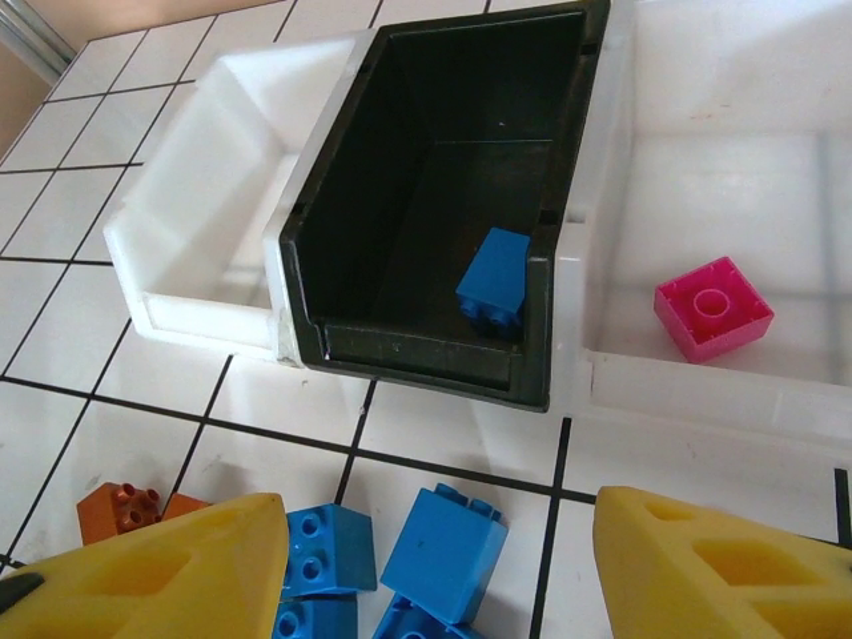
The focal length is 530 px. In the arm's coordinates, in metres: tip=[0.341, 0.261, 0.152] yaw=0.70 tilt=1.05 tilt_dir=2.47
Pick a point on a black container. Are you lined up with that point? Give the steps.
Black container: pixel (450, 145)
Spot straight below the gripper: (552, 587)
Gap right in the picture ≈ -0.027 m
Gap up in the picture ≈ 0.248 m
Picture right, in the arm's axes = (cos(yaw), sin(yaw)) = (cos(0.70), sin(0.70)) = (0.765, 0.644)
Picture up, in the arm's axes = (-sin(yaw), cos(yaw)) = (-0.644, 0.765)
Move = gap right * picture right + gap up * picture up = -0.027 * (0.765, 0.644) + 0.248 * (-0.644, 0.765) = (-0.180, 0.172) m
New position = tip + move = (0.341, 0.261) + (-0.180, 0.172) = (0.161, 0.433) m
Length of the move = sqrt((-0.180)^2 + 0.172^2) = 0.249 m
Lined up (within 0.02 m)? 0.249 >= 0.02, so no
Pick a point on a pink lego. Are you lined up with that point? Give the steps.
Pink lego: pixel (711, 312)
Spot straight below the gripper: (552, 587)
Gap right in the picture ≈ 0.081 m
Gap up in the picture ≈ 0.096 m
Picture right, in the arm's axes = (cos(yaw), sin(yaw)) = (cos(0.70), sin(0.70)) = (0.765, 0.644)
Picture up, in the arm's axes = (-sin(yaw), cos(yaw)) = (-0.644, 0.765)
Move = gap right * picture right + gap up * picture up = 0.081 * (0.765, 0.644) + 0.096 * (-0.644, 0.765) = (0.000, 0.126) m
New position = tip + move = (0.341, 0.261) + (0.000, 0.126) = (0.341, 0.387) m
Length of the move = sqrt(0.000^2 + 0.126^2) = 0.126 m
Lined up (within 0.02 m)? 0.126 >= 0.02, so no
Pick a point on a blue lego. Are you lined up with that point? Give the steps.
Blue lego: pixel (333, 559)
Spot straight below the gripper: (552, 587)
Gap right in the picture ≈ -0.075 m
Gap up in the picture ≈ 0.009 m
Picture right, in the arm's axes = (cos(yaw), sin(yaw)) = (cos(0.70), sin(0.70)) = (0.765, 0.644)
Picture up, in the arm's axes = (-sin(yaw), cos(yaw)) = (-0.644, 0.765)
Move = gap right * picture right + gap up * picture up = -0.075 * (0.765, 0.644) + 0.009 * (-0.644, 0.765) = (-0.063, -0.041) m
New position = tip + move = (0.341, 0.261) + (-0.063, -0.041) = (0.278, 0.220) m
Length of the move = sqrt((-0.063)^2 + (-0.041)^2) = 0.075 m
Lined up (within 0.02 m)? 0.075 >= 0.02, so no
